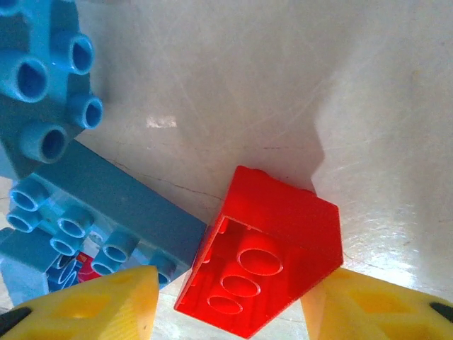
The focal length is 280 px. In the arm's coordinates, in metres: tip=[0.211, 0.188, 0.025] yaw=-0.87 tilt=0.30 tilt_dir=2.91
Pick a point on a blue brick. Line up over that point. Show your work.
Blue brick: pixel (79, 198)
Spot straight below the gripper: (227, 275)
Offset right in the image ≈ -0.047 m
Offset up in the image ≈ 0.027 m
Image right, in the arm's axes = (cos(yaw), sin(yaw)) = (cos(-0.87), sin(-0.87)) = (0.645, -0.764)
Image up, in the arm's axes = (-sin(yaw), cos(yaw)) = (0.764, 0.645)
Move = offset right × image right + offset up × image up = -0.047 × (0.645, -0.764) + 0.027 × (0.764, 0.645) = (-0.010, 0.053) m
Target = tip + move = (0.211, 0.188) + (-0.010, 0.053) = (0.201, 0.241) m
Length of the move = √((-0.010)² + 0.053²) = 0.054 m
Lined up already (within 0.02 m)? 0.054 ≥ 0.02, so no
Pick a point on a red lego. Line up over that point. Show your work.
Red lego: pixel (271, 244)
Spot straight below the gripper: (227, 275)
Offset right in the image ≈ 0.013 m
Offset up in the image ≈ 0.025 m
Image right, in the arm's axes = (cos(yaw), sin(yaw)) = (cos(-0.87), sin(-0.87)) = (0.645, -0.764)
Image up, in the arm's axes = (-sin(yaw), cos(yaw)) = (0.764, 0.645)
Move = offset right × image right + offset up × image up = 0.013 × (0.645, -0.764) + 0.025 × (0.764, 0.645) = (0.027, 0.006) m
Target = tip + move = (0.211, 0.188) + (0.027, 0.006) = (0.238, 0.194) m
Length of the move = √(0.027² + 0.006²) = 0.028 m
Lined up already (within 0.02 m)? 0.028 ≥ 0.02, so no
